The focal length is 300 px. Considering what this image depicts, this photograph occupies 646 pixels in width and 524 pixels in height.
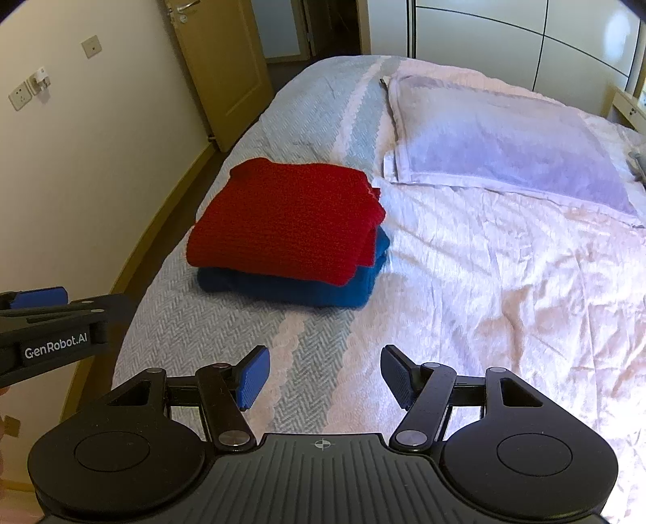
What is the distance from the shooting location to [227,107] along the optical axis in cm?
165.7

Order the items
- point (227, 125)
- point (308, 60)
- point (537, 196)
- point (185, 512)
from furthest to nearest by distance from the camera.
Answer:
point (308, 60) > point (227, 125) > point (537, 196) > point (185, 512)

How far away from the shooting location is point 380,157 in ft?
2.027

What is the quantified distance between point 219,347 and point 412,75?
0.875 metres

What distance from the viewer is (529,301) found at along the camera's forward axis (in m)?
0.438

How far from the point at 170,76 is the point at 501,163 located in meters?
1.582

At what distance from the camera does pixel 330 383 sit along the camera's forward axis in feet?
1.255

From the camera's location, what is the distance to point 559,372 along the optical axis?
0.356 metres

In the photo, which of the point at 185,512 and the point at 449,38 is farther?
the point at 449,38

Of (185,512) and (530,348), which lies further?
(530,348)

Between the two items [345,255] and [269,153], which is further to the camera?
[269,153]

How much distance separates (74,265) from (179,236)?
57.5 cm

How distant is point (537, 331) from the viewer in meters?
0.399

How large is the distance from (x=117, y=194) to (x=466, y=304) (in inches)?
55.94

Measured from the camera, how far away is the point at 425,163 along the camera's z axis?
1.842 feet

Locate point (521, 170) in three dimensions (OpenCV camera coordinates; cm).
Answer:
(44.0, -24.6, 53.9)

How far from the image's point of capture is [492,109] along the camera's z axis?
1.931ft

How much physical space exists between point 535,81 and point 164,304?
2.475 meters

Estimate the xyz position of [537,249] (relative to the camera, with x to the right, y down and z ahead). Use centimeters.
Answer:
(42.0, -6.1, 48.7)

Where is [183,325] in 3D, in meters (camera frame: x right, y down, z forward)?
(-0.224, 0.071, 0.431)

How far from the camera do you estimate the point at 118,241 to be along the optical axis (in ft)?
3.805

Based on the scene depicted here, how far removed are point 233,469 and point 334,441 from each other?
2.2cm

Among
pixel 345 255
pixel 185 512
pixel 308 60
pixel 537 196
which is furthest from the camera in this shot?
pixel 308 60
